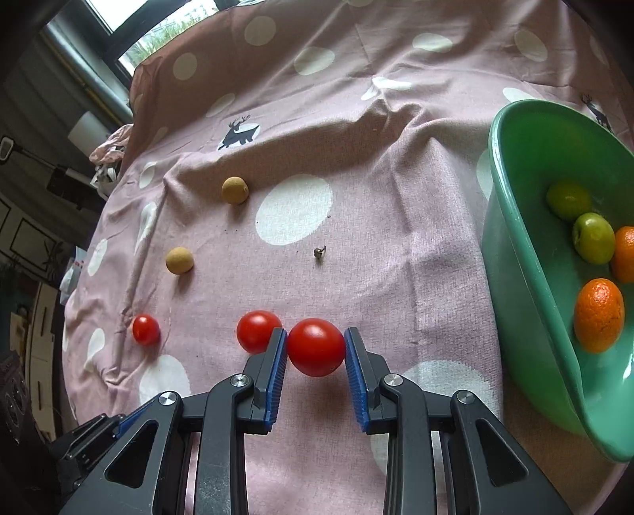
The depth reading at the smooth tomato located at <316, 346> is 0.110 m.
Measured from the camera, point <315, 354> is 0.109 m away.
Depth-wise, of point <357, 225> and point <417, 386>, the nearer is point <417, 386>.
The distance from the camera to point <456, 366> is 0.089 m.
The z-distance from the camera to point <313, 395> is 0.127 m.
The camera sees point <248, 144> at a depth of 0.207 m.
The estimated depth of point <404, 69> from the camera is 0.223 m.
